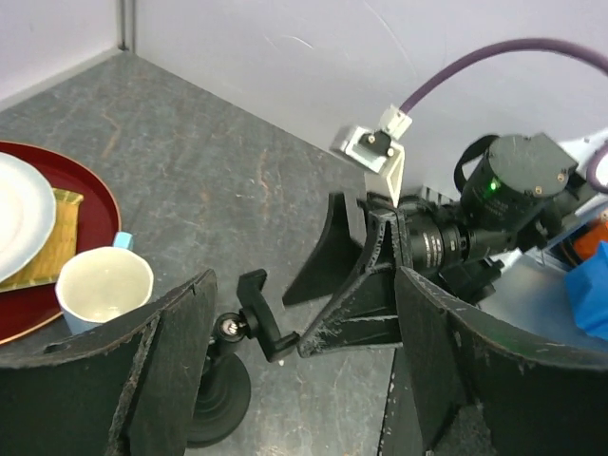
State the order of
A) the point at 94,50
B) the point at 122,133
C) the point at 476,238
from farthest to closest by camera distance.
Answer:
the point at 94,50 → the point at 122,133 → the point at 476,238

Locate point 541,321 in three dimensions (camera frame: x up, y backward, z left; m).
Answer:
(-0.173, -0.692, -0.435)

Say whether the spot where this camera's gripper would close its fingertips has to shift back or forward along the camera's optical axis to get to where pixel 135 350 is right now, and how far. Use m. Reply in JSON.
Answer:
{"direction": "back", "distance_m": 0.069}

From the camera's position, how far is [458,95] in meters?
0.689

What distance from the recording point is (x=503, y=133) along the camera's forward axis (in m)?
0.711

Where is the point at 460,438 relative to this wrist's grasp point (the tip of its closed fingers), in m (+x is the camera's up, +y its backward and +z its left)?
(-0.030, 0.064, -0.037)

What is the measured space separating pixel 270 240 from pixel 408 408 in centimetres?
31.2

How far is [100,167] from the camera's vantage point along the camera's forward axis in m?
0.569

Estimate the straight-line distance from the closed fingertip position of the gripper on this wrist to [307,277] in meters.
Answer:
0.214

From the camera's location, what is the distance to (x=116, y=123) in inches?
25.12

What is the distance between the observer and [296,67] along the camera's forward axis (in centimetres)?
73.9

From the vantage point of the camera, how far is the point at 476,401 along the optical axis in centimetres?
7.6

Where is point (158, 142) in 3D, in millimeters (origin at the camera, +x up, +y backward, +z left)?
(152, -645, 263)

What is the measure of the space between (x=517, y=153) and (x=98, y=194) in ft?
1.709

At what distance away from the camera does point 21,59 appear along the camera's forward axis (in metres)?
0.601

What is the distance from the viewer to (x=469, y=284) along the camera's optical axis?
0.509 m

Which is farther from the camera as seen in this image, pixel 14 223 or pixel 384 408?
pixel 384 408

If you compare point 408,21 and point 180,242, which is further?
point 408,21

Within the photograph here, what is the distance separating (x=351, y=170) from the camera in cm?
78.7

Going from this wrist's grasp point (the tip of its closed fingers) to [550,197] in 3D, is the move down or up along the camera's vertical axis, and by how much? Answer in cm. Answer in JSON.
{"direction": "up", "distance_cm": 4.0}

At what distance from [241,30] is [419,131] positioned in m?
0.404

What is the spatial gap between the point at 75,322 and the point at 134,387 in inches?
12.29

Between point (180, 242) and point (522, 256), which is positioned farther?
point (522, 256)

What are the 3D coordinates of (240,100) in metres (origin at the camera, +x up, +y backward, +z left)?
(0.285, -0.821, 0.152)

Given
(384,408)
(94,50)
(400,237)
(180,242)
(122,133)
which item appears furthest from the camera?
(94,50)

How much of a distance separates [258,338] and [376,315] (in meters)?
0.097

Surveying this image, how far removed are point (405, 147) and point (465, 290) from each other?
0.373 m
